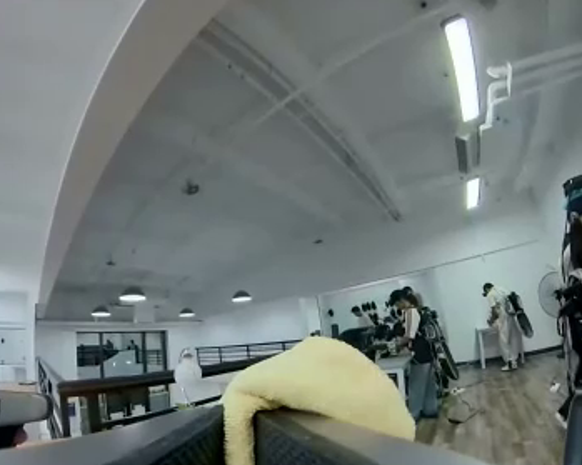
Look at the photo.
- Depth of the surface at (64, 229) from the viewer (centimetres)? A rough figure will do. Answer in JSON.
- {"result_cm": 155}
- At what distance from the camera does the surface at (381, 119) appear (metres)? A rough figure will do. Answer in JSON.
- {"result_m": 3.01}
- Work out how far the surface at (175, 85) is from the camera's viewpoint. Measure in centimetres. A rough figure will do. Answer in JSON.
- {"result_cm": 218}
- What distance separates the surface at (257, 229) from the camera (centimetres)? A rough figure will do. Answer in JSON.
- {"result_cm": 550}
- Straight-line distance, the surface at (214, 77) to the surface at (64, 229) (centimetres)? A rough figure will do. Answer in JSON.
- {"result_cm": 191}
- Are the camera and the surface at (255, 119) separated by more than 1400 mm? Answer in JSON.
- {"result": true}
